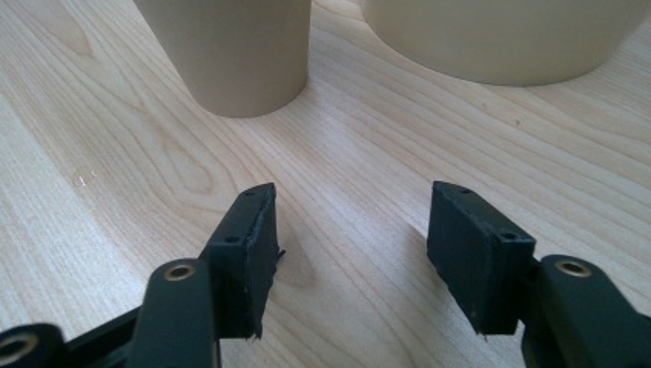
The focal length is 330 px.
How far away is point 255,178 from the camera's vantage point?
123 mm

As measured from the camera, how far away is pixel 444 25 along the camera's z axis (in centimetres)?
13.6

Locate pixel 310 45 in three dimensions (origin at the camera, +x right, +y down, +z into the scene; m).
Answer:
(-0.007, -0.068, 0.164)

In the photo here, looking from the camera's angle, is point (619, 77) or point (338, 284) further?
point (619, 77)

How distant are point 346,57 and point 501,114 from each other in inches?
2.90

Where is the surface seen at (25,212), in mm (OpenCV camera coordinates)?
(-105, 10, 116)

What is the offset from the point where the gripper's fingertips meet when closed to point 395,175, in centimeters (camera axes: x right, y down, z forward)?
(1.7, -1.0, 1.1)

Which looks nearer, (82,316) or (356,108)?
(82,316)

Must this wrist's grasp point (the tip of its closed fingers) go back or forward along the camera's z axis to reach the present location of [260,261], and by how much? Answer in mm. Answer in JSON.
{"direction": "back", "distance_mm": 40}

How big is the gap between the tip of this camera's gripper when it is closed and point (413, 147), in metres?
0.038

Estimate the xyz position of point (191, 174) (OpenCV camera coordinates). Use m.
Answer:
(-0.050, -0.004, 0.124)

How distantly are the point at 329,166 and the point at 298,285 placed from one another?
4.6cm

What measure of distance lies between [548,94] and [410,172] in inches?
3.08

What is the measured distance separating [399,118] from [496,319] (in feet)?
0.294

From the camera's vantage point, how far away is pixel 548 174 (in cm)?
12.4

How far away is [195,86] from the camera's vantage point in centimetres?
12.9

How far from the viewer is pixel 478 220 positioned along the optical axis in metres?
0.070

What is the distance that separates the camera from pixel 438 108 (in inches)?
5.57

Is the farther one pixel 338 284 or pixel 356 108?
pixel 356 108

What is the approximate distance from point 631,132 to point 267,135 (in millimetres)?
147

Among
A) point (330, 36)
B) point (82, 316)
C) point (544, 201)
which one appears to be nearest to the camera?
point (82, 316)

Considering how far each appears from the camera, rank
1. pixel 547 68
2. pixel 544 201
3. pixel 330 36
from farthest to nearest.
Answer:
pixel 330 36
pixel 547 68
pixel 544 201

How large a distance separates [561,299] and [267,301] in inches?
2.92

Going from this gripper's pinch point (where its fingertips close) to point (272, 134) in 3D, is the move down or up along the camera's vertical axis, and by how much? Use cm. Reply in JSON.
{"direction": "up", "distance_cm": 2.6}

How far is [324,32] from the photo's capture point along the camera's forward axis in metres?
0.169

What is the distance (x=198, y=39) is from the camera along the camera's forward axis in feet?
0.342

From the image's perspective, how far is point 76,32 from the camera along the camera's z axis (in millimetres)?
170
